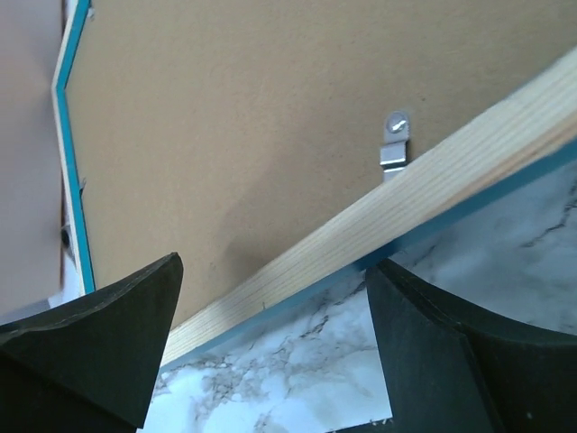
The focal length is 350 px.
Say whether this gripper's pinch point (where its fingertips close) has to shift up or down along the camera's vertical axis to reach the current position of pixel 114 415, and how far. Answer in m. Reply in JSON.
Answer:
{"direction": "down", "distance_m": 0.033}

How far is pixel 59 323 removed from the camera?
0.078m

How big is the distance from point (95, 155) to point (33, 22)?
0.153 meters

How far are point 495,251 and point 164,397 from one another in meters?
0.347

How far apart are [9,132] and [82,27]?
0.135 meters

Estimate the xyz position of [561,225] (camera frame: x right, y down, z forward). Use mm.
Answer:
(121, 2, 156)

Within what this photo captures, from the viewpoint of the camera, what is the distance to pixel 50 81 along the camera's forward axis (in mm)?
396

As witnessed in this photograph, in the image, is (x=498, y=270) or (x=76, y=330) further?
(x=498, y=270)

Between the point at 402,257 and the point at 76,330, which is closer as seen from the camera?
the point at 76,330

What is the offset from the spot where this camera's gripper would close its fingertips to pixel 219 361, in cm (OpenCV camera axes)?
(-5.6, 10.4, 15.7)

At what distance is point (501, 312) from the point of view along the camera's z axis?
0.174 metres

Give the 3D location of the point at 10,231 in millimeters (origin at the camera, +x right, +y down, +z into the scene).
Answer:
(-320, 12, 398)

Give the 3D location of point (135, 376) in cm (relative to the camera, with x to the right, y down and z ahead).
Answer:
(-4.7, 4.7, 10.5)

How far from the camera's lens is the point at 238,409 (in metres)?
0.300

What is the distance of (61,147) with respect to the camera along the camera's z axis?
414mm

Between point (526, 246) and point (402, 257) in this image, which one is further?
point (402, 257)

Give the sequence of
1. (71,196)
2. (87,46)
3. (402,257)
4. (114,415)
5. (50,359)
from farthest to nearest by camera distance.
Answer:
(71,196)
(87,46)
(402,257)
(114,415)
(50,359)

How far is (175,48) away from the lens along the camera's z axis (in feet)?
0.893

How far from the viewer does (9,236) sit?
15.71 inches

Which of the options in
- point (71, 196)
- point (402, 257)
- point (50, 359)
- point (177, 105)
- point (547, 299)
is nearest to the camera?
point (50, 359)

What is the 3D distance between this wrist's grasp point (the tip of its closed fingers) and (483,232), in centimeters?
10.6

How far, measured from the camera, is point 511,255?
0.553ft

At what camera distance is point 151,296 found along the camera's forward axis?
117 millimetres

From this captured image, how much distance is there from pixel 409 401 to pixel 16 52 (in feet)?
1.536

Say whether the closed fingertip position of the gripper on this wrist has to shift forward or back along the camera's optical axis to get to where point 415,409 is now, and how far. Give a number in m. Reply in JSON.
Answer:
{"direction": "back", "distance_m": 0.054}

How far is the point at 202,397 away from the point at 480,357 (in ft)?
1.051

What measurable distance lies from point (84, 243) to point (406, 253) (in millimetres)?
367
